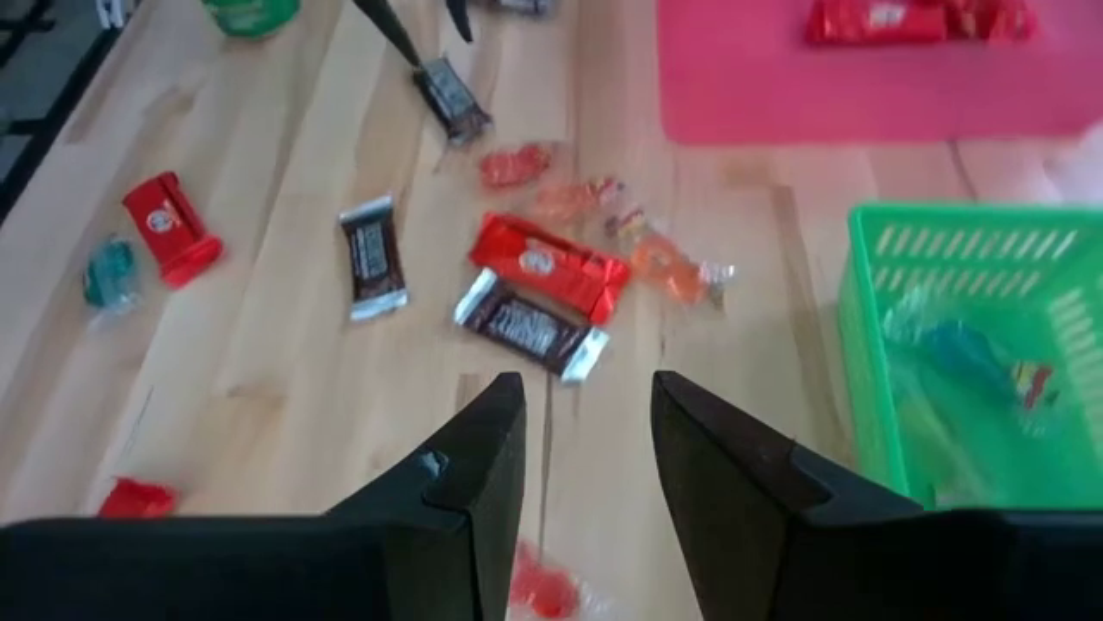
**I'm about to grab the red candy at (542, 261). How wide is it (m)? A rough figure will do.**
My estimate is 0.03 m.

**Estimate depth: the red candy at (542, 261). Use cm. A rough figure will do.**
Estimated at 29 cm.

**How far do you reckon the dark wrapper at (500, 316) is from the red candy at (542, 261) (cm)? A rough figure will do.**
4 cm

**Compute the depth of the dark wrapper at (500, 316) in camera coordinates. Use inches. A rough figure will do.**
Its depth is about 11 in.

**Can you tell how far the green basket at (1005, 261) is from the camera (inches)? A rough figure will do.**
Somewhere near 10 in.

